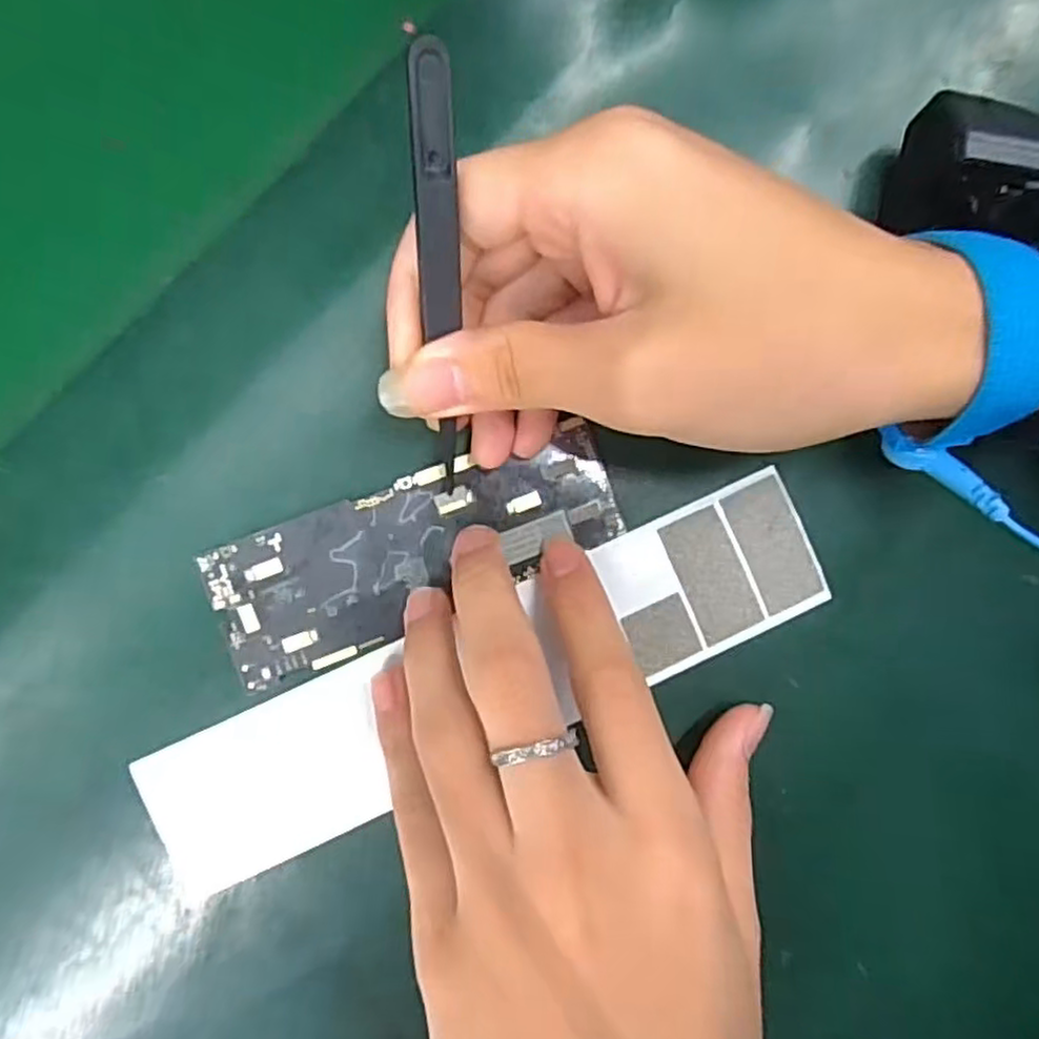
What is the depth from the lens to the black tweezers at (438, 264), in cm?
19.0
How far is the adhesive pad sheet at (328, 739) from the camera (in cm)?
23.1
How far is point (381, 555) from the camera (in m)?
0.227
